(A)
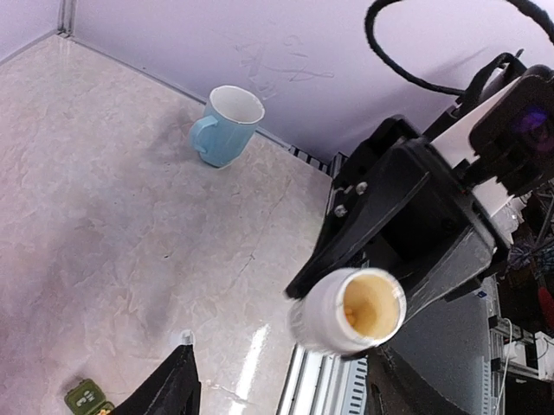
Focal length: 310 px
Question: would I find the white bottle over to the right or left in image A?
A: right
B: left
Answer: A: right

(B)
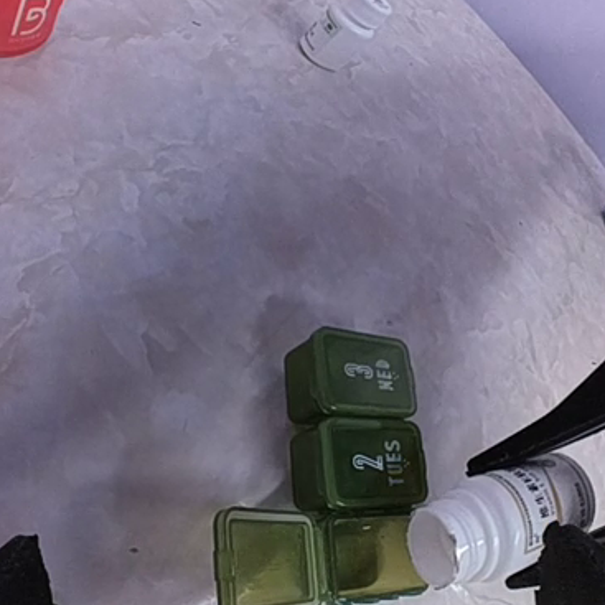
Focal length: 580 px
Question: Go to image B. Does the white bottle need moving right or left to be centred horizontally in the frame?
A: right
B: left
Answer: B: left

